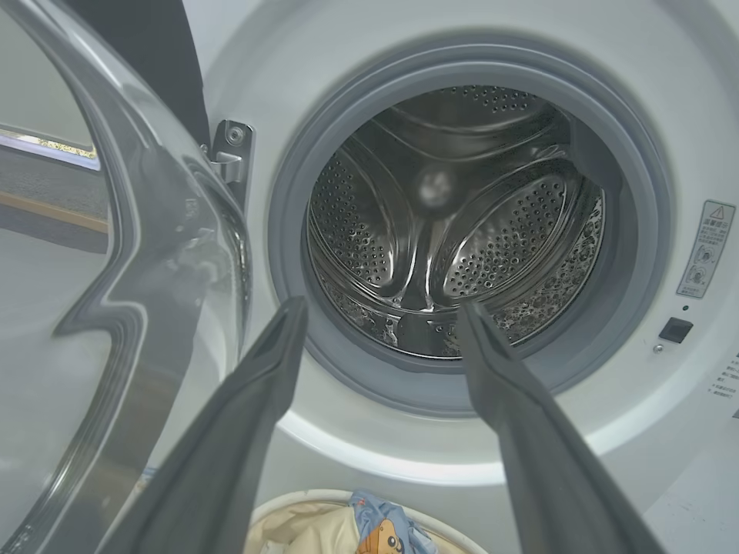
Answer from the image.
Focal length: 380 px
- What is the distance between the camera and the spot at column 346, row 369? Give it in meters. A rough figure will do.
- 0.39 meters
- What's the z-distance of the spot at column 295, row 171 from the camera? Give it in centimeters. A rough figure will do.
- 30 centimeters
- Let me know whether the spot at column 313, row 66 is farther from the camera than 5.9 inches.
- yes
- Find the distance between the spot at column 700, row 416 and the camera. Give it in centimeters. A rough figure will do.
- 34 centimeters
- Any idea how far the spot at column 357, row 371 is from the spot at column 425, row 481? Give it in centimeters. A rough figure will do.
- 15 centimeters
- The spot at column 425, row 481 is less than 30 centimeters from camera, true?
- no
